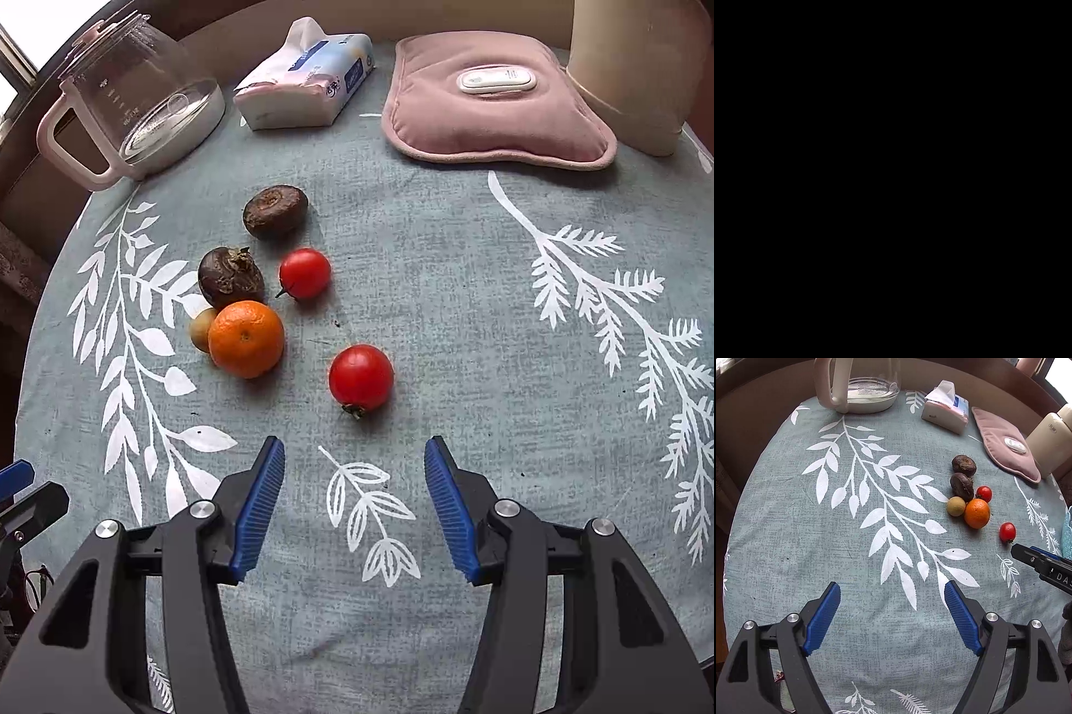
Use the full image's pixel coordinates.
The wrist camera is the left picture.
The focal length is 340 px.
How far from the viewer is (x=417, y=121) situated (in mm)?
189

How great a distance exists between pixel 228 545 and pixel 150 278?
0.770ft

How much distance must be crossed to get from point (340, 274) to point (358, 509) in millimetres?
125

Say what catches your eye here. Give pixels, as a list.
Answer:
- glass kettle [146,92]

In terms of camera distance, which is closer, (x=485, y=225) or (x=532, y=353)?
(x=532, y=353)

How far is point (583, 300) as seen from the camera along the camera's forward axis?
148 mm

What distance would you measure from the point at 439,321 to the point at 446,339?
0.035ft

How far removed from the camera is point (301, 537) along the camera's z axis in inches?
5.81

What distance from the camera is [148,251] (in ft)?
0.782

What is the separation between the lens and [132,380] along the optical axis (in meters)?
0.205

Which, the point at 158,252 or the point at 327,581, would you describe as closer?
the point at 327,581

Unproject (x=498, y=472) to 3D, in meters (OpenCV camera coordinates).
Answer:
(0.064, 0.051, 0.137)

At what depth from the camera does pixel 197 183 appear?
252 mm

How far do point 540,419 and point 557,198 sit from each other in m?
0.136

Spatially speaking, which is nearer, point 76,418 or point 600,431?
point 600,431

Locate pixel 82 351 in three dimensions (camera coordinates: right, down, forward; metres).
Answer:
(-0.239, -0.005, 0.224)

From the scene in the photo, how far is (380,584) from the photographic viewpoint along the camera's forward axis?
0.434ft

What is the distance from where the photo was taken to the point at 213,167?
256 mm
